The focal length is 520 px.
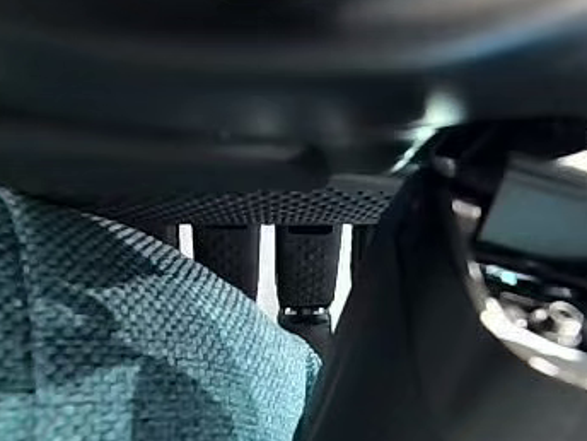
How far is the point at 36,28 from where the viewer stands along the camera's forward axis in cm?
5.2

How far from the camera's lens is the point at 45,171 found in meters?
0.067

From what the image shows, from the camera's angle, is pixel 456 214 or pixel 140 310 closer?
pixel 456 214

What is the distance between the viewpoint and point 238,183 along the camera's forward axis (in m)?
0.071

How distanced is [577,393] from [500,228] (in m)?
0.020

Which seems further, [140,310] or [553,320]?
[140,310]

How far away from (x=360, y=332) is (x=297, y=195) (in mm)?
25

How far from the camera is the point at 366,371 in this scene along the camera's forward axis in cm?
6.6

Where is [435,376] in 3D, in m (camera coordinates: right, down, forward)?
(0.017, 0.018, 0.059)

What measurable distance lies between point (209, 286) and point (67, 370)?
2.8 centimetres

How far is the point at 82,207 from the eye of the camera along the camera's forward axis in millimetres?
86

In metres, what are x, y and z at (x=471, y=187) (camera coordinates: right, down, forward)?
(0.021, -0.004, 0.063)

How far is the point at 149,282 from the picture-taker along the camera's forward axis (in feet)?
0.296

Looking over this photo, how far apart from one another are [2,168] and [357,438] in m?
0.058

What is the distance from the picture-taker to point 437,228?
6.1 cm

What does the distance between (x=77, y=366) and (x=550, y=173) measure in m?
0.072

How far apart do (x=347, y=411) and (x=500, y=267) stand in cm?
2.7

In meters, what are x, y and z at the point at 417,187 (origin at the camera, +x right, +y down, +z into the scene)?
(0.015, -0.004, 0.066)

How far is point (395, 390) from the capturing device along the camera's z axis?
6.3cm

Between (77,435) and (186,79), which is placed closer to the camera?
(186,79)

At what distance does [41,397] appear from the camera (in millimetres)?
75
